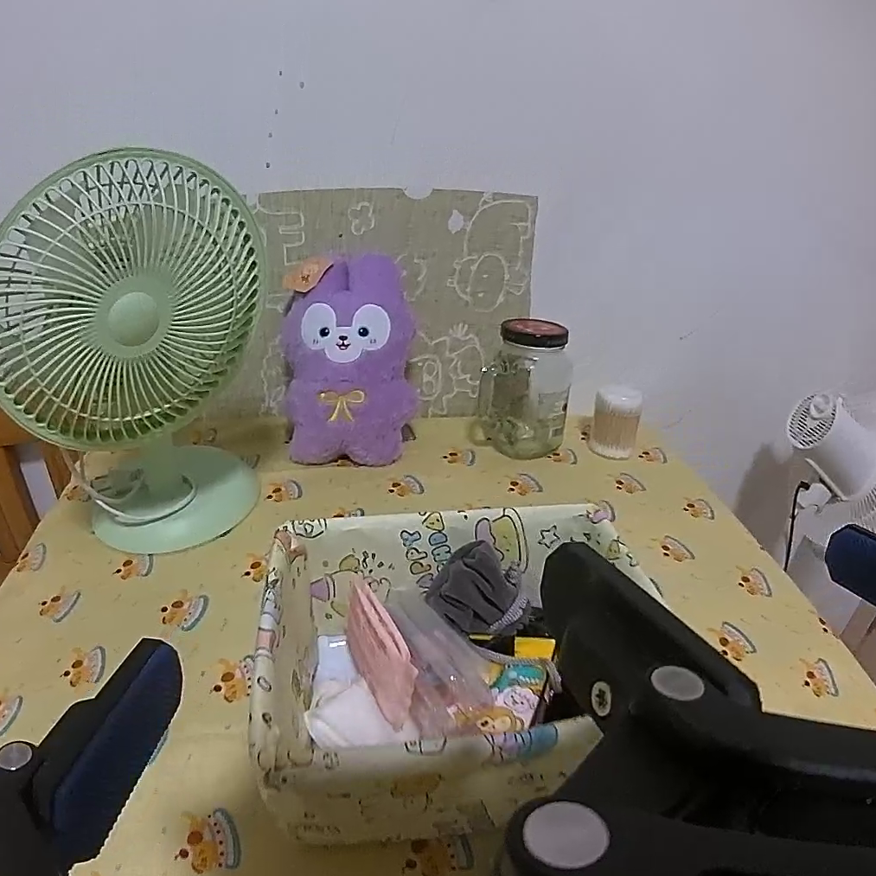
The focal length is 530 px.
### Suppose the camera were aimed squarely at the desk fan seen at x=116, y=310. Which way, right or left, should it pan to center the plush toy?
Right

### If this photo were cropped to just its right half, would most of the desk fan survive the crop?
No

### If the camera's view of one object were obstructed by the other after lining them up, which would be getting obstructed, the plush toy or the desk fan?
The plush toy

### Does `assert z(the plush toy) <= z(the desk fan)` pass, with z the distance along the camera's optical axis?
No

